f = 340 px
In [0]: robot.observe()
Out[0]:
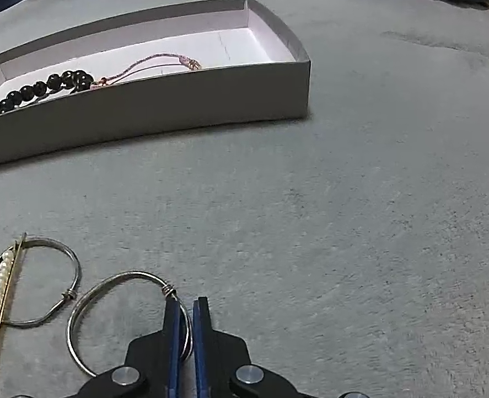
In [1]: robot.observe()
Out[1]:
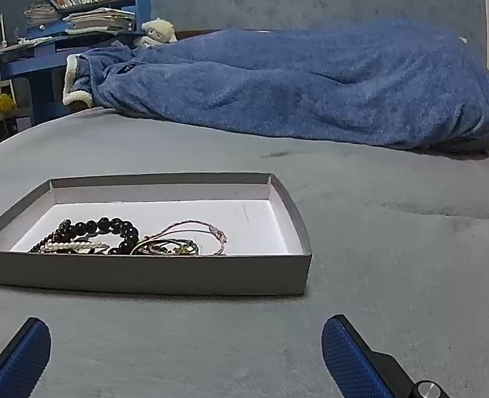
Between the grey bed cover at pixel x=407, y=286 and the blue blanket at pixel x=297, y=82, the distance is 77 cm.
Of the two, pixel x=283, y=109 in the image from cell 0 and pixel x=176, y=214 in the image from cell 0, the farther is pixel x=283, y=109 in the image from cell 0.
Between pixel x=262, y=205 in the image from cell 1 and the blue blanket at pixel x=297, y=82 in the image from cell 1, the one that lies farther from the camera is the blue blanket at pixel x=297, y=82 in the image from cell 1.
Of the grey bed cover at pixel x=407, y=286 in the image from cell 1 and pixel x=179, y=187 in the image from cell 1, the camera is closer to the grey bed cover at pixel x=407, y=286 in the image from cell 1.
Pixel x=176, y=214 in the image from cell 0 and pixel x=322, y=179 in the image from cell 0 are 7 cm apart.
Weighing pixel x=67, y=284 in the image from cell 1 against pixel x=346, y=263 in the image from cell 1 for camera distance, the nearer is pixel x=67, y=284 in the image from cell 1.
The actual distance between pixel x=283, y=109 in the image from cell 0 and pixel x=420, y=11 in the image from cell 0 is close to 50 cm.
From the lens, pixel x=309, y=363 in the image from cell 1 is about 19 cm away.
